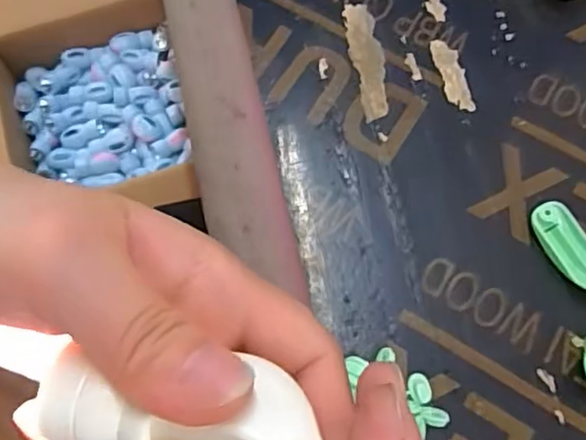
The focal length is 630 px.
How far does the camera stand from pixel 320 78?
0.918 feet

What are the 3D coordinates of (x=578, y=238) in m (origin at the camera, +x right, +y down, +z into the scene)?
(0.111, 0.007, 0.249)

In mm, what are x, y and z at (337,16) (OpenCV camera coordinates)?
(21, -96, 290)

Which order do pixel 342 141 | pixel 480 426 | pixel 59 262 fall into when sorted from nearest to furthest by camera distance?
pixel 59 262
pixel 480 426
pixel 342 141

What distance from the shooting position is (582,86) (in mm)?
277

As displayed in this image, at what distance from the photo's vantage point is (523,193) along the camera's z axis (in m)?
0.262

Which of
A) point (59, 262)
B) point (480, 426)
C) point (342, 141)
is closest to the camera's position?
point (59, 262)

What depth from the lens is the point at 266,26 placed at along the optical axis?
0.288 meters

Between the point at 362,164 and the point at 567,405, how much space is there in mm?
120

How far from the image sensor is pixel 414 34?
0.286 m

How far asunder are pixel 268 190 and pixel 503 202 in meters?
0.097

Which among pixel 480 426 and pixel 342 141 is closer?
pixel 480 426

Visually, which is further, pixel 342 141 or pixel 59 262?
pixel 342 141

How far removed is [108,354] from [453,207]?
0.170 metres

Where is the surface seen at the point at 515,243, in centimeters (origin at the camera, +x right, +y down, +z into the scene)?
(8.9, 0.9, 25.6)

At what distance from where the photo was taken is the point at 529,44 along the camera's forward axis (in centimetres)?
28.4

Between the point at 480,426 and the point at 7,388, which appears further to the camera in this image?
the point at 7,388

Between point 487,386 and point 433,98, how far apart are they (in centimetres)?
12.2

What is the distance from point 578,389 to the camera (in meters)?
0.239

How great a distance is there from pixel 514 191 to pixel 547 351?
64 millimetres

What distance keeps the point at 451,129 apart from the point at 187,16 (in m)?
0.127

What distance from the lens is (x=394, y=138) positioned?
0.271 metres

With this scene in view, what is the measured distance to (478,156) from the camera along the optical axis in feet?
0.881
